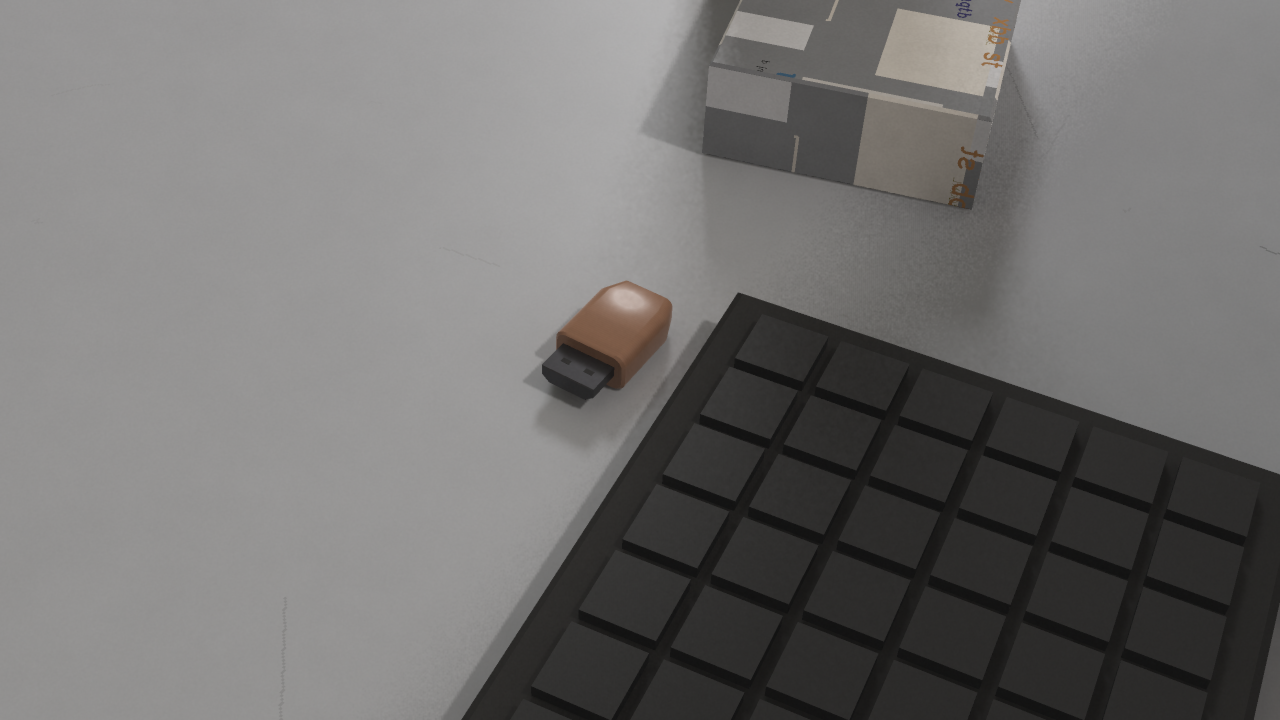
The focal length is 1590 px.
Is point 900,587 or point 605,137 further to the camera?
point 605,137

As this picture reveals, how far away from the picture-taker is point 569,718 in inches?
11.23

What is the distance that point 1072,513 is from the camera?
12.61 inches

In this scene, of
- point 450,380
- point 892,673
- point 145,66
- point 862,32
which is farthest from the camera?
point 145,66

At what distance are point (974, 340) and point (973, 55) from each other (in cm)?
8.3

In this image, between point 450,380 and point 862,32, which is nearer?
point 450,380

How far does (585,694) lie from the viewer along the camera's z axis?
28.6cm

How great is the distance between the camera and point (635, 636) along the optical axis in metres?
0.296

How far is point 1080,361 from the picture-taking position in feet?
1.236

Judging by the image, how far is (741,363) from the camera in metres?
0.349

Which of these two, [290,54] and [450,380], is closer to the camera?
[450,380]

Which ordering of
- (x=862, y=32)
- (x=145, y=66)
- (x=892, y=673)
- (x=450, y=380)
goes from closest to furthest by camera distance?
(x=892, y=673) < (x=450, y=380) < (x=862, y=32) < (x=145, y=66)

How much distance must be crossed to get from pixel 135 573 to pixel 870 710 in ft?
0.489

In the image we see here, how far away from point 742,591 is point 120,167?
0.213 metres

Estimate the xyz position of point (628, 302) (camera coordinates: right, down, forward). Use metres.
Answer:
(-0.003, -0.013, 0.370)

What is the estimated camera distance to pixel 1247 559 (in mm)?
317

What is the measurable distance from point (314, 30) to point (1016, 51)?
0.678ft

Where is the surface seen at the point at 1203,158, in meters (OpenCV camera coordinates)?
(0.154, -0.055, 0.436)

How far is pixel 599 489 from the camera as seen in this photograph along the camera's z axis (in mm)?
343

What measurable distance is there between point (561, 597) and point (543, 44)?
8.30 inches

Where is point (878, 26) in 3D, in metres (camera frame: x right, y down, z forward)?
(0.063, -0.089, 0.423)

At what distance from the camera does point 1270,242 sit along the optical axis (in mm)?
411
